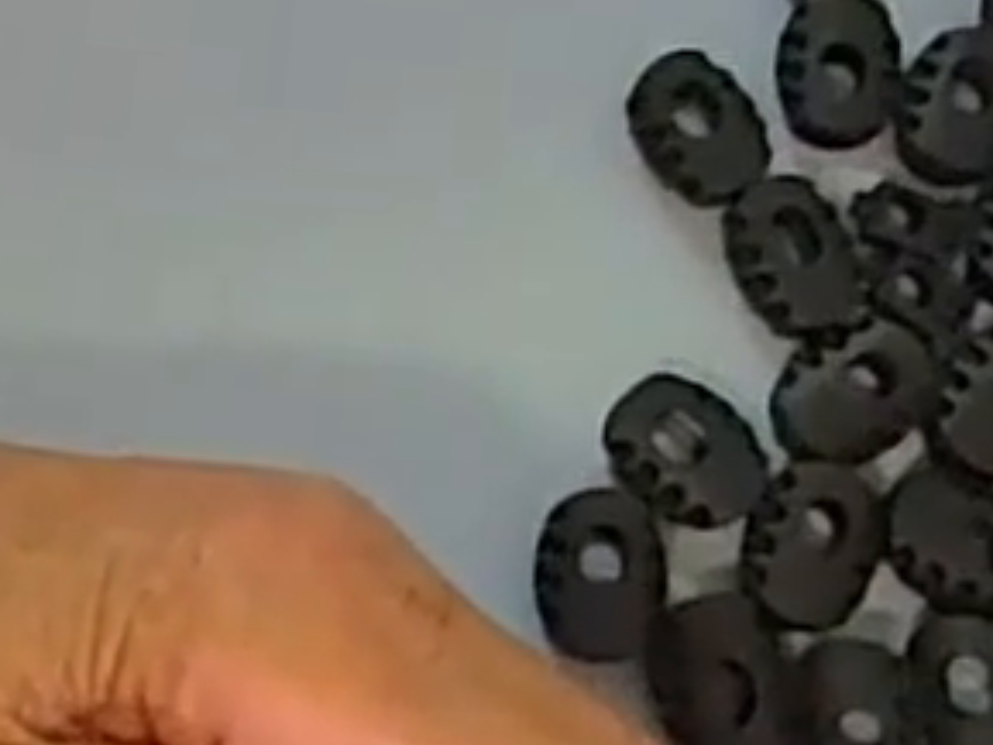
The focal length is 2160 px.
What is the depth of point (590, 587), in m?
0.278
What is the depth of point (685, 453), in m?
0.284
